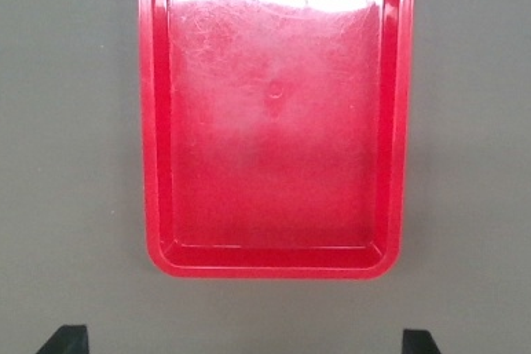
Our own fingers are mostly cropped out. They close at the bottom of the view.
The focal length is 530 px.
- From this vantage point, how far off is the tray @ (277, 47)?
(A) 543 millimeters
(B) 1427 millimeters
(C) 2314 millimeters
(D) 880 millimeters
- A
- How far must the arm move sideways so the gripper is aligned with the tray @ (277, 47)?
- 6 millimeters right
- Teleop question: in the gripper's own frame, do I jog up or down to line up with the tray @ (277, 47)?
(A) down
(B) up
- B
